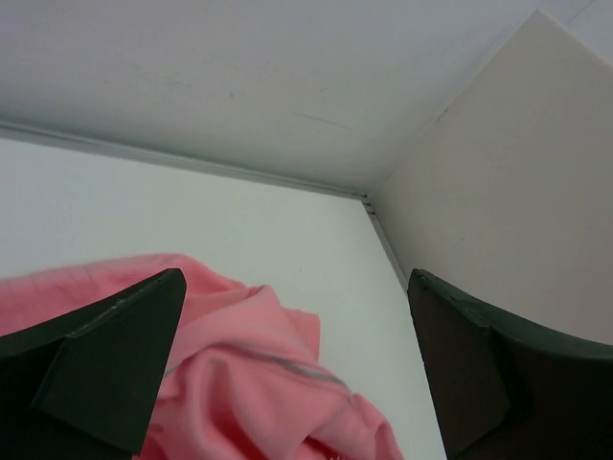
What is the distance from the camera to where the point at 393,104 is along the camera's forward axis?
2.640ft

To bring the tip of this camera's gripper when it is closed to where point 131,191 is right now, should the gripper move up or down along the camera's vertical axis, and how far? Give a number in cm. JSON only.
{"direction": "up", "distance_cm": 9.2}

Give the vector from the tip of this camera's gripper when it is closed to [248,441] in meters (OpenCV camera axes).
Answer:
(-0.051, 0.174, 0.193)

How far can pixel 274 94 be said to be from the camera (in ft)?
2.260

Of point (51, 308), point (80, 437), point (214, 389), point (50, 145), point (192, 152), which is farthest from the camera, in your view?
point (192, 152)

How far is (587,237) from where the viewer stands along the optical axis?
2.114 feet

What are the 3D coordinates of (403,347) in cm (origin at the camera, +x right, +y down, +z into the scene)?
(18.7, 22.3, 74.7)

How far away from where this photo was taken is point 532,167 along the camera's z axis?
0.722m

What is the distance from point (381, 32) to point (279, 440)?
0.653 metres

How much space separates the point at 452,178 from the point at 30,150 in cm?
82.0

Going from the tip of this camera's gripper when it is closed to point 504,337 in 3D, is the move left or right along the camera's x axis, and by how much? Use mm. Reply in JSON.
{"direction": "right", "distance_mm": 47}

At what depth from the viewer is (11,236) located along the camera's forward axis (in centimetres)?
47.6

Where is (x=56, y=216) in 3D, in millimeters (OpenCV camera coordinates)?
(-362, -28, 526)

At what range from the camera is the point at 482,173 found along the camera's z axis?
805mm

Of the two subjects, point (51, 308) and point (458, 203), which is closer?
point (51, 308)

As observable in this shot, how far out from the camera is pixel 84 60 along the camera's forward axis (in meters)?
0.540

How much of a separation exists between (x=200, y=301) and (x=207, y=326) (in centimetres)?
16.6

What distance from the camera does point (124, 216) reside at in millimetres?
585

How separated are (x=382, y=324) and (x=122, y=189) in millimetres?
544

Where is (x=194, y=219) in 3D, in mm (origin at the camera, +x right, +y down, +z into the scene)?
(-203, -28, 657)

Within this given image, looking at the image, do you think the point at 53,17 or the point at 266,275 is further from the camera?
the point at 266,275

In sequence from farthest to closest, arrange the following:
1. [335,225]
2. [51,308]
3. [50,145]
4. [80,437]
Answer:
[335,225] > [50,145] > [51,308] > [80,437]

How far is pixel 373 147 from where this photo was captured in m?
0.893

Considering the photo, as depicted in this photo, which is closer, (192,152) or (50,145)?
(50,145)

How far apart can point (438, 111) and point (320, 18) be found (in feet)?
1.279

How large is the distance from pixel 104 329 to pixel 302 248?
671 mm

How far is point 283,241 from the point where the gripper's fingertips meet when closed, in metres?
0.601
